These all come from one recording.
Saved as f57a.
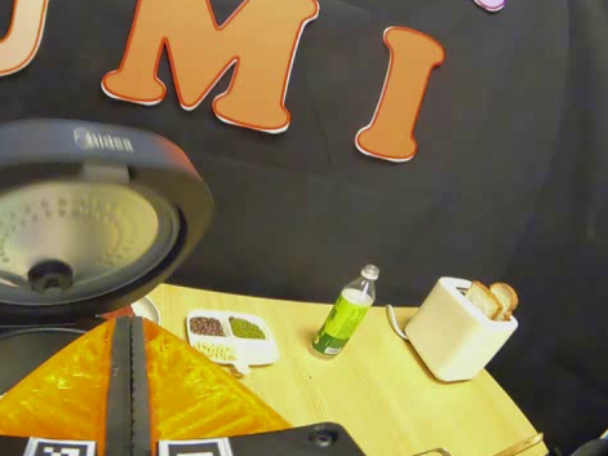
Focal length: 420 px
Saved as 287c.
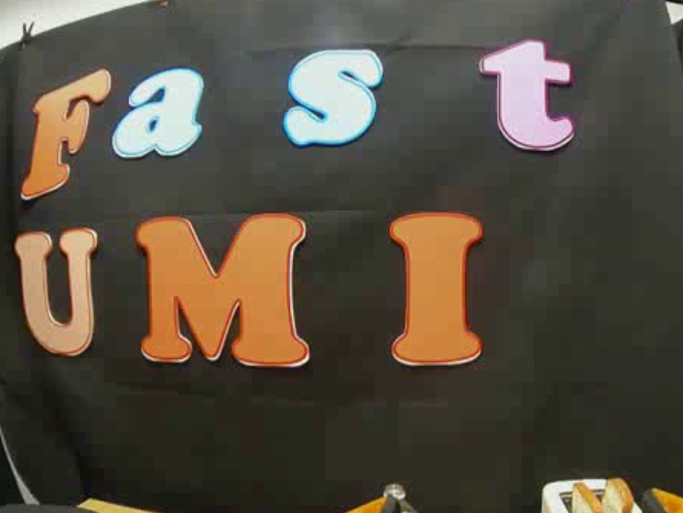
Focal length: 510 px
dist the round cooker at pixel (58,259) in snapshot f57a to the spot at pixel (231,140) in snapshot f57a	0.541 m
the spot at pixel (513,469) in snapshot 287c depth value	0.847 m
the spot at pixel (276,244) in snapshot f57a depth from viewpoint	0.927 m
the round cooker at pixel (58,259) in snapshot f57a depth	0.303 m
